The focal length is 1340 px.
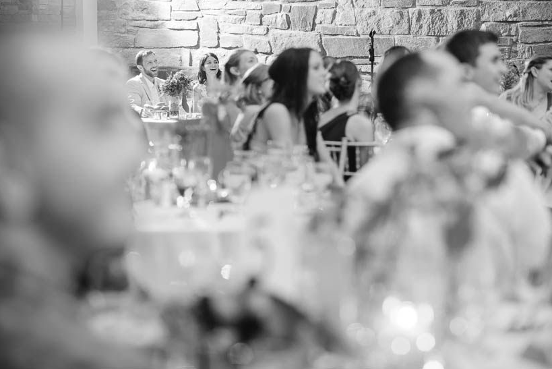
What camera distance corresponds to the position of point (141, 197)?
4.24 m

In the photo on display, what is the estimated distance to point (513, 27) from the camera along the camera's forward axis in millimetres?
13433

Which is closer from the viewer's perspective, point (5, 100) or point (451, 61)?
point (5, 100)

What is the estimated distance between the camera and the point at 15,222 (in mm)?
1324

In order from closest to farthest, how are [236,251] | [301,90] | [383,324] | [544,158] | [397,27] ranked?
[383,324]
[236,251]
[544,158]
[301,90]
[397,27]

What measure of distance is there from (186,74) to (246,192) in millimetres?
9970

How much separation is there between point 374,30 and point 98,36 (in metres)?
2.83

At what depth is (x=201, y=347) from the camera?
5.53 feet

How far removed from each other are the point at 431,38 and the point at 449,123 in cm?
1076

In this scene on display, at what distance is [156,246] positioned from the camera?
8.64 feet

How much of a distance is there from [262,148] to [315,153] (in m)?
0.63

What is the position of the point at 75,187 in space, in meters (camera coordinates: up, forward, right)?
(0.00, 1.32, -0.20)

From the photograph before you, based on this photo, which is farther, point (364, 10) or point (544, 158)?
point (364, 10)

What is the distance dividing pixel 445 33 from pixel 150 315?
1201 centimetres

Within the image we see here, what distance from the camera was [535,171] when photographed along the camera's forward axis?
4.76 metres

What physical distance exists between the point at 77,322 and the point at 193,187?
2951mm

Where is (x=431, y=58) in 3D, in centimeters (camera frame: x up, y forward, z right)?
(28, 293, 34)

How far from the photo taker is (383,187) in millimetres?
2259

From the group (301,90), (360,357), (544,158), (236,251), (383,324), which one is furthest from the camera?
(301,90)

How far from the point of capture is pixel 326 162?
16.6 feet

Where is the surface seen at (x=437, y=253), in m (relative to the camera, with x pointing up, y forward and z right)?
(-0.11, 2.19, 0.26)

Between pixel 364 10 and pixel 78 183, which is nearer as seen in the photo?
pixel 78 183

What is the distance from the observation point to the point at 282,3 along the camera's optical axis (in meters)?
13.6
